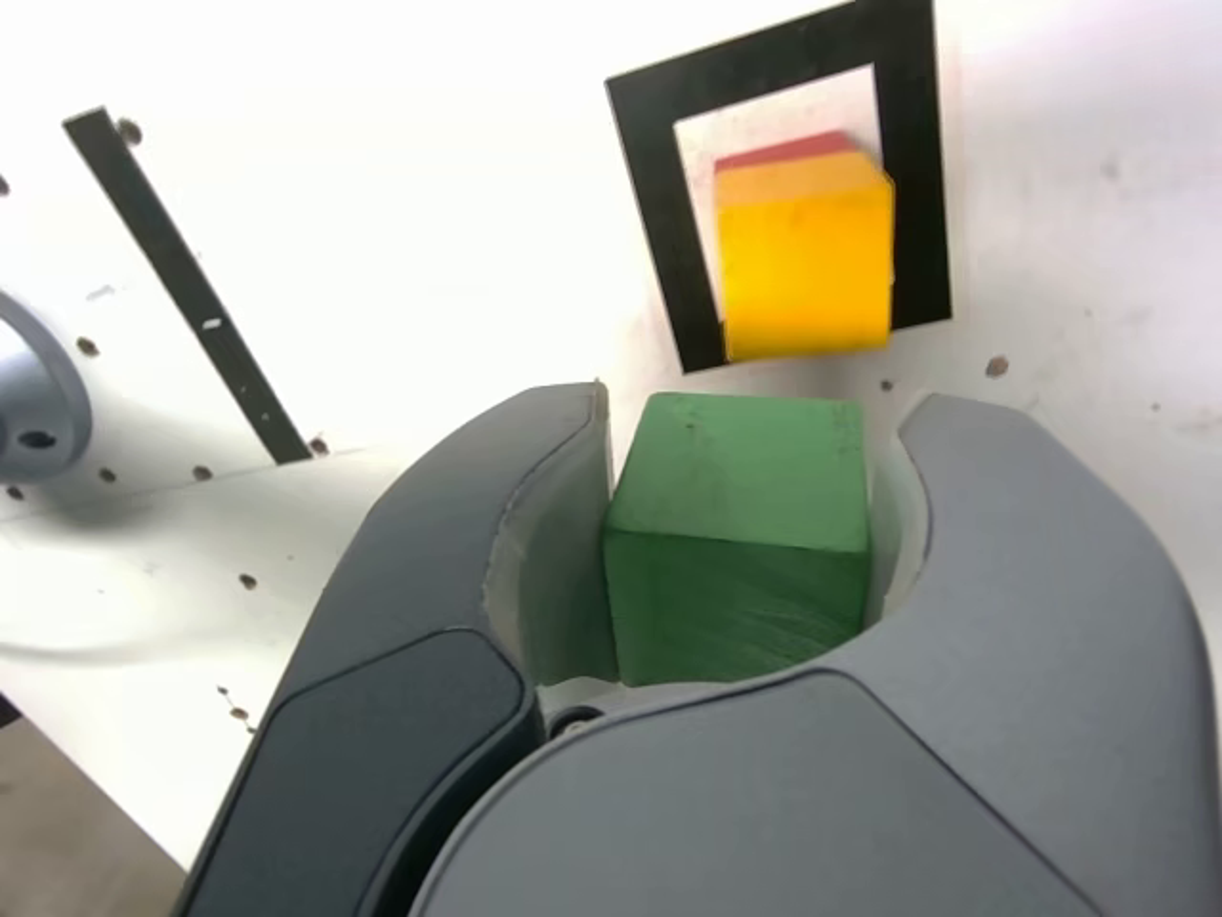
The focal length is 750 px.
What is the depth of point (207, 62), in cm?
24.6
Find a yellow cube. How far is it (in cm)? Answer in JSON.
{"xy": [804, 205], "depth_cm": 16.9}
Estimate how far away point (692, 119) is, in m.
0.237
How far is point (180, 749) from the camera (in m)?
0.477
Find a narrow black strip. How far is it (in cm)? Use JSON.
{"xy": [111, 163], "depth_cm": 26.9}
